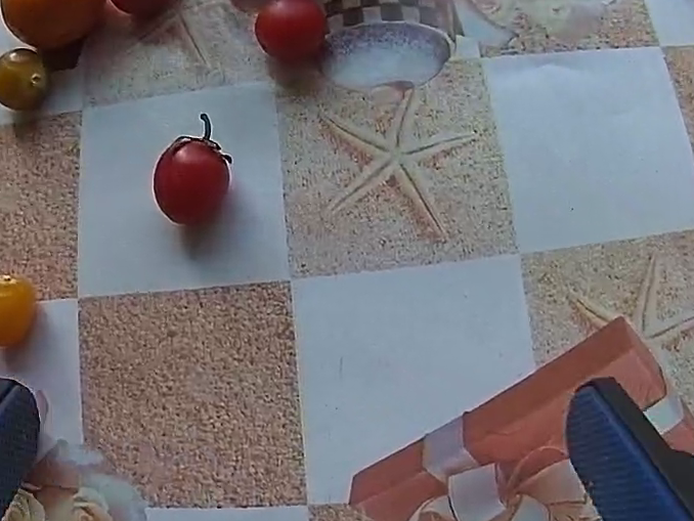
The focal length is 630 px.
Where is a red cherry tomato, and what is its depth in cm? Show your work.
Pixel: (192, 169)
Edge pixels: (161, 211), (222, 151)
Span in the image = sqrt((222 - 161)^2 + (211 - 151)^2) = 86 px
Physical span ≈ 2.4 cm
Distance from the camera = focal length * physical span / span in the image = 630 * 2.4 / 86 = 17.6 cm
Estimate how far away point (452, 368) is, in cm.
16.6
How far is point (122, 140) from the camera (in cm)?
19.8
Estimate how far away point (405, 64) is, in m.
0.19
